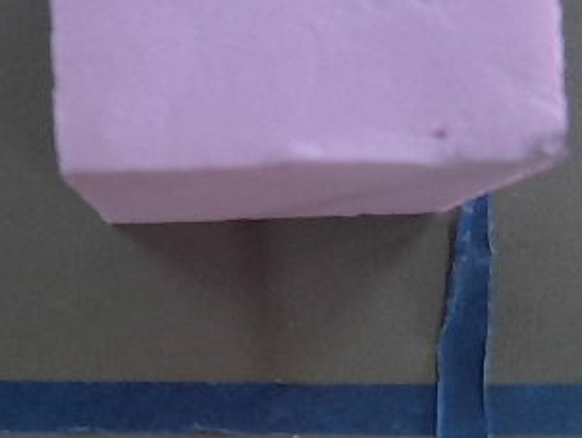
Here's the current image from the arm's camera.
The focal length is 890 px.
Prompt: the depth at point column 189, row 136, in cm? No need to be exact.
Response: Somewhere near 11 cm.

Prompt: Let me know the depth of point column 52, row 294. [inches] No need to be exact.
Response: 6 in, roughly.

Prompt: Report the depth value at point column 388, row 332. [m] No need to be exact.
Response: 0.17 m from the camera.

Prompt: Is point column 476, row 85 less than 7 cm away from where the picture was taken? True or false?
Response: false

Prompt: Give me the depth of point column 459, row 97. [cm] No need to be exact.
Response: The depth is 11 cm.

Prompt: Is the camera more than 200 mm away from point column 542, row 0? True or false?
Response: false

